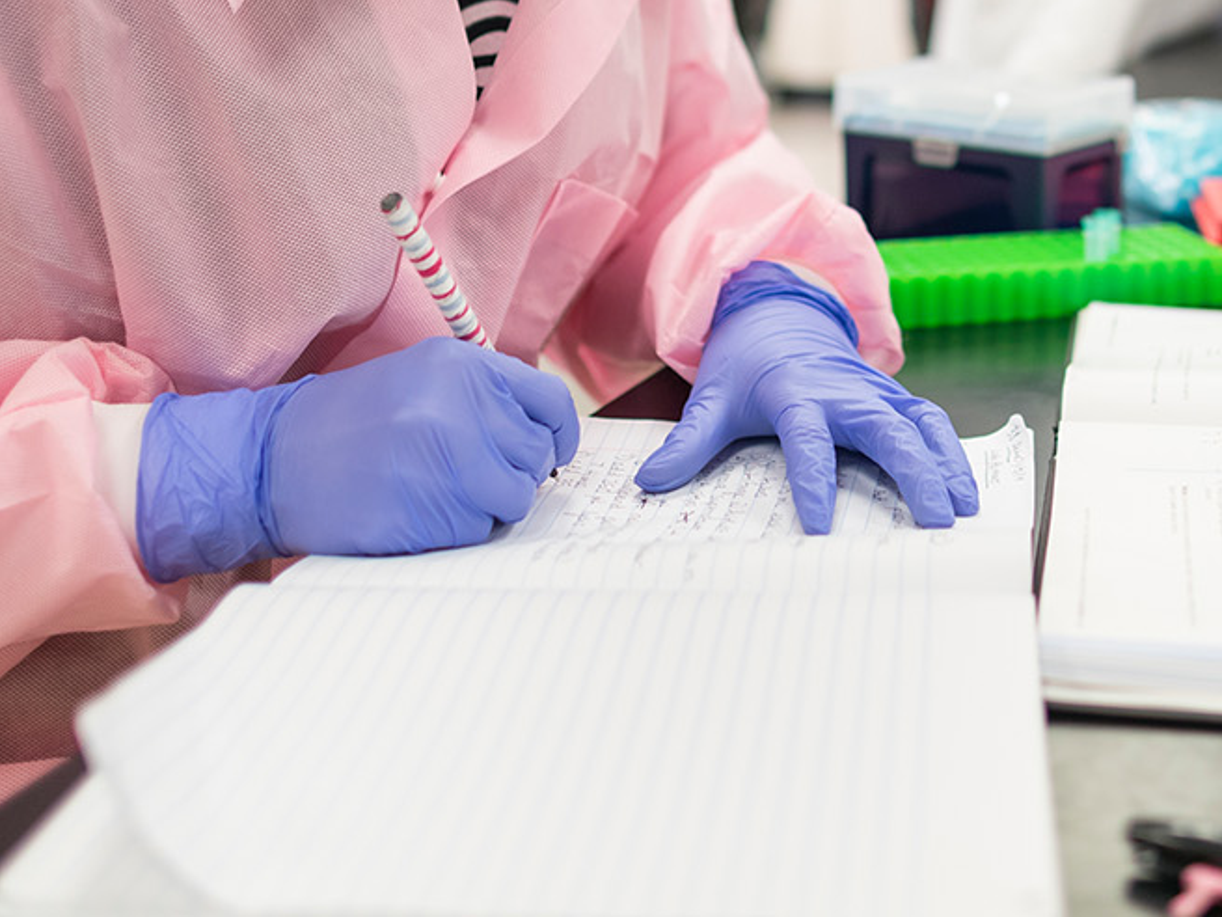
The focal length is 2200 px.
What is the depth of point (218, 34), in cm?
73.1
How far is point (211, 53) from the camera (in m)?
0.729
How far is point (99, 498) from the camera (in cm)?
67.8
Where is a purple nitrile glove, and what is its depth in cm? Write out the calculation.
Location: (351, 461)
Edge pixels: (142, 500), (576, 416)
Size in pixels = sqrt((576 - 142)**2 + (500 - 416)**2) = 442 px
Real size ~ 14.0 cm
Depth = focal length * real size / size in pixels = 2200 * 14.0 / 442 = 69.7 cm
